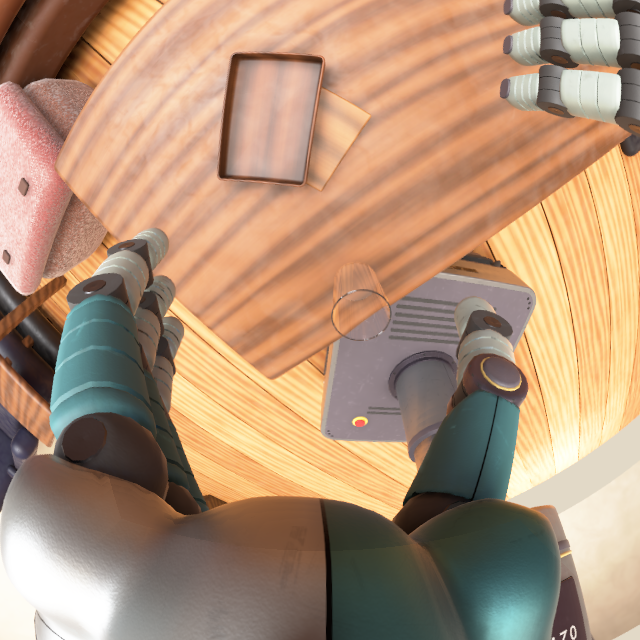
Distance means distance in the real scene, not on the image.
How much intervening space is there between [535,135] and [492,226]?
6.84 inches

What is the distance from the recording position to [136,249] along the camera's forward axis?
137 millimetres

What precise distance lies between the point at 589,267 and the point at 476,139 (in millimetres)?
1027

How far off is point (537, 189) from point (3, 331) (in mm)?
1511

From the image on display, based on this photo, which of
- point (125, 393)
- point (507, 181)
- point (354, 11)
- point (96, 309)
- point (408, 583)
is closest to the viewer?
point (408, 583)

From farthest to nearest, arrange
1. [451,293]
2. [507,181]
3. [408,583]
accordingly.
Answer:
1. [451,293]
2. [507,181]
3. [408,583]

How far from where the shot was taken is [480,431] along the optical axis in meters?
0.094

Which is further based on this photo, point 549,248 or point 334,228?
point 549,248

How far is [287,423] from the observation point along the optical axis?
1337 mm

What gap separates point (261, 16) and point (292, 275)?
0.402m

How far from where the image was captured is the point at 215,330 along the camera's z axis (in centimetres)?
51.4

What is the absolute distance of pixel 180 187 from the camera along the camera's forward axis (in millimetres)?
375

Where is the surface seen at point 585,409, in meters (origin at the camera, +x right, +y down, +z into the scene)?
(1.780, 0.600, 1.335)

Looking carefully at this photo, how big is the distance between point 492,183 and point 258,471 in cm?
182.8

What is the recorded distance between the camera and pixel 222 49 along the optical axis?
0.866 feet

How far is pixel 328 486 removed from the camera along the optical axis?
5.606ft

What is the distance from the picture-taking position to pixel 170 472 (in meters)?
0.081

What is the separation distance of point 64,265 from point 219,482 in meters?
1.735

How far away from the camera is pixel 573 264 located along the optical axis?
2.755ft

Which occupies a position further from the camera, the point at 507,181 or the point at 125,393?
the point at 507,181

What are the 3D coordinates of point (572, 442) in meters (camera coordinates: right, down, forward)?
(1.979, 0.960, 1.558)

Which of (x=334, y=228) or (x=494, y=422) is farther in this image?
(x=334, y=228)

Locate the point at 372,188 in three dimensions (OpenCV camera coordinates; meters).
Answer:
(0.073, -0.182, 0.375)
